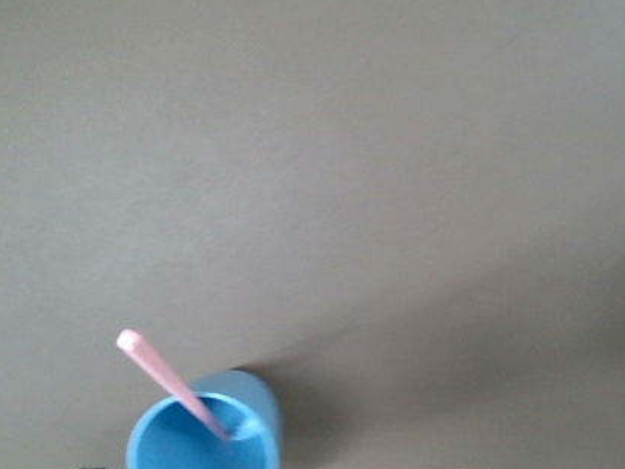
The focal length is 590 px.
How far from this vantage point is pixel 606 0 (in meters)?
0.400

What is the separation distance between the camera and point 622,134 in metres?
0.398

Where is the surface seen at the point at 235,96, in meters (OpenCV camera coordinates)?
(-0.052, -0.094, 0.411)

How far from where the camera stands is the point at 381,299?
15.95 inches

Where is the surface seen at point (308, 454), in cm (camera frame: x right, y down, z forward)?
(-0.3, 15.6, 40.7)

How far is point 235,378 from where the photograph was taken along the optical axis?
1.215 feet

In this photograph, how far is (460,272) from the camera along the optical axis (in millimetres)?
403

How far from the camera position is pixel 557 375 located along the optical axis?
0.399 metres

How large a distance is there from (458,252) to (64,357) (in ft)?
0.943

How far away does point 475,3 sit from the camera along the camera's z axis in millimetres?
404

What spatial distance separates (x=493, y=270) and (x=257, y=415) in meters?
0.194

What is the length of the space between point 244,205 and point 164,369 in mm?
161

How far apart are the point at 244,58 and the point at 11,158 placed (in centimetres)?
17.8

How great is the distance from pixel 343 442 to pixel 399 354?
74 mm

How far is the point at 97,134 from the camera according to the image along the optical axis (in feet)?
1.363

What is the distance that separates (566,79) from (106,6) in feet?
1.045

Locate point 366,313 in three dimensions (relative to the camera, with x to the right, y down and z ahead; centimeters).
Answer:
(3.8, 5.5, 40.6)

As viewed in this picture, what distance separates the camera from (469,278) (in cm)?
40.2
